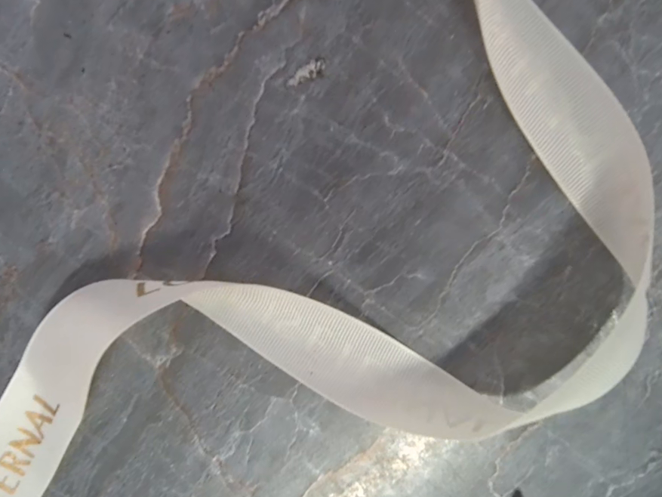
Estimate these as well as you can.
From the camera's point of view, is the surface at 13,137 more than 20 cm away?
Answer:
nope
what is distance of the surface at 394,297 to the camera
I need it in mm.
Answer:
roughly 152 mm
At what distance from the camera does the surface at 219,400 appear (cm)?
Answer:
roughly 16.5 cm
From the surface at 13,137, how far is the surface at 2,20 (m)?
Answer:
roughly 0.032 m
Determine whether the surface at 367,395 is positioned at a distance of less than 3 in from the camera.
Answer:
nope
